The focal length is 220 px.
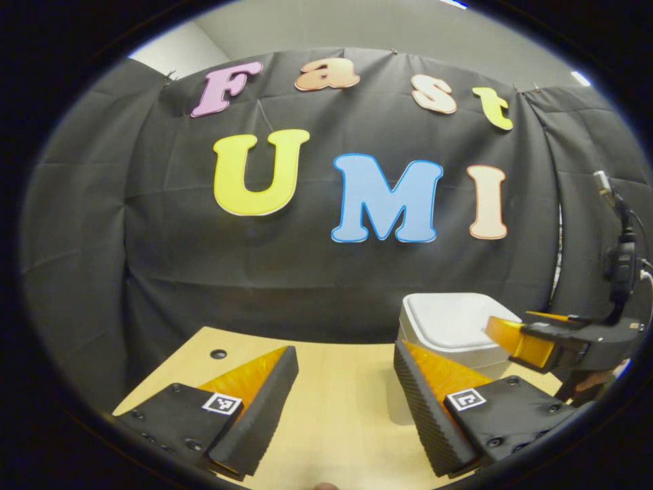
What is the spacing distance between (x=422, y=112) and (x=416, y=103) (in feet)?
0.167

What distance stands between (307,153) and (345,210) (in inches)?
10.05

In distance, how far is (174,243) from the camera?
0.684 meters

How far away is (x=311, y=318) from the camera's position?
2.403 ft

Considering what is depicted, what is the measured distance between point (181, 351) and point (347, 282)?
630mm

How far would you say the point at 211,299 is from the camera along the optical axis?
72.4 cm

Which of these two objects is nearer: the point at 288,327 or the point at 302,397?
the point at 302,397

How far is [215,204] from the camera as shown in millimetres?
680

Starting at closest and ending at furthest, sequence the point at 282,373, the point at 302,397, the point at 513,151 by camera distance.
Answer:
the point at 282,373 → the point at 302,397 → the point at 513,151

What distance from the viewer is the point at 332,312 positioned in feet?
2.393

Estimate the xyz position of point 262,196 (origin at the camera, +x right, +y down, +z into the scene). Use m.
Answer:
(-0.212, -0.182, 0.683)

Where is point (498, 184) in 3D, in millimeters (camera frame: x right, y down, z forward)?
(677, -282, 637)

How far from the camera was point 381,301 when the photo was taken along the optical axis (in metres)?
0.723

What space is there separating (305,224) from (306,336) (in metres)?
0.465

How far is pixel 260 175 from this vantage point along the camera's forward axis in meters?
0.673

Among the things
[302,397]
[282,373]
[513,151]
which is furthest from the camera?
[513,151]

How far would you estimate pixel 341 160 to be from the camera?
2.143ft

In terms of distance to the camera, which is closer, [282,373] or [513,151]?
[282,373]

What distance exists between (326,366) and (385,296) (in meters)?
0.342

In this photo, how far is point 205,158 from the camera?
657mm

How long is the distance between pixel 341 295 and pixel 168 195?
0.785m

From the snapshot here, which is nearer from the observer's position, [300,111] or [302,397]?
[302,397]

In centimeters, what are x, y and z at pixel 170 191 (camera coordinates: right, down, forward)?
(-60.7, -23.6, 65.9)
